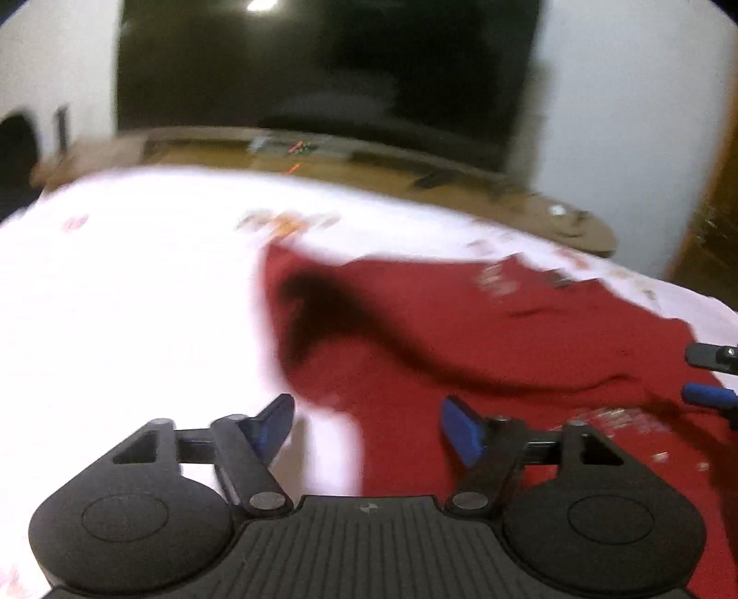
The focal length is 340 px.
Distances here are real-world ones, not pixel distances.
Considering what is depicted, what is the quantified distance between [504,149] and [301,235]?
2.234 feet

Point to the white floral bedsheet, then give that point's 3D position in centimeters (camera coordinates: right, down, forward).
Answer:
(116,300), at (-18.1, -0.8, 19.4)

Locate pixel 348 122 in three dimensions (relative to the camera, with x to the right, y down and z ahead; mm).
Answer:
(-55, -452, 734)

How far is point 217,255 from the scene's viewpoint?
26.0 cm

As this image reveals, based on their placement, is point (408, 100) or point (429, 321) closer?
point (429, 321)

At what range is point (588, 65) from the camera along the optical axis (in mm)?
720

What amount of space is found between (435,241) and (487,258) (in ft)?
0.194

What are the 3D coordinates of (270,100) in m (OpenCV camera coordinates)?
(-0.245, -0.511, 0.691)

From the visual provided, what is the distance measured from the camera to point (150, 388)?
0.155m

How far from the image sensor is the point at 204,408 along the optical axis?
0.157 meters

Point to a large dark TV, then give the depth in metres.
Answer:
[323, 69], 0.644 metres

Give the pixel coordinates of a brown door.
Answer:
(711, 208)

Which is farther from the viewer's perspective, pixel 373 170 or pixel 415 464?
pixel 373 170

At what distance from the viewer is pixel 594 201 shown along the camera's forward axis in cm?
101.1

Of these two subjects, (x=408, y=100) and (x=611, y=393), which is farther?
(x=408, y=100)

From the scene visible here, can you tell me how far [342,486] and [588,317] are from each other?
0.277 metres

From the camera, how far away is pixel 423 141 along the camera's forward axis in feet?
2.488

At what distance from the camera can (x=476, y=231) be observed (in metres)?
0.412

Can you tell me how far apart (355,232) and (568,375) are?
0.235 metres

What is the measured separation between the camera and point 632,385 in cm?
21.9

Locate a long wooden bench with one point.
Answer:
(461,184)
